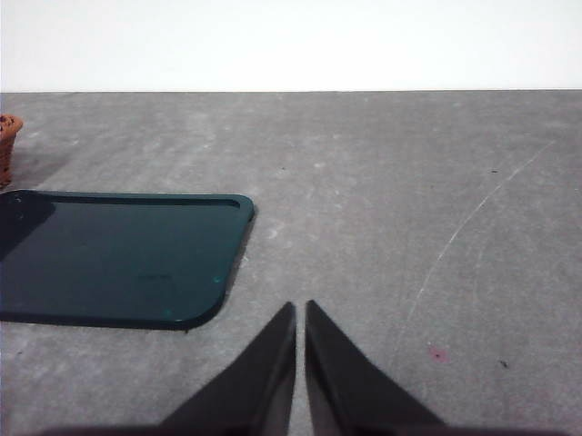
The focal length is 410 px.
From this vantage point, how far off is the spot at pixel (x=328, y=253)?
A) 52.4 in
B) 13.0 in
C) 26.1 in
B) 13.0 in
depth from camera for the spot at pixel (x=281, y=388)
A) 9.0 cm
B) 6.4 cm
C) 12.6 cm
A) 9.0 cm
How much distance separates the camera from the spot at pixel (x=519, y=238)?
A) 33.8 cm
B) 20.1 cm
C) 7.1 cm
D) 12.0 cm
A) 33.8 cm
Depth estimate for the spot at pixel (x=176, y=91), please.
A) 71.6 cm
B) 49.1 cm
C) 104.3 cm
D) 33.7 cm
A) 71.6 cm
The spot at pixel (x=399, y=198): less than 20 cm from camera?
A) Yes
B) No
B) No
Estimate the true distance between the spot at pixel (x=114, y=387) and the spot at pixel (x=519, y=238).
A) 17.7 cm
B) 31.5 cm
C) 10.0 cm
B) 31.5 cm
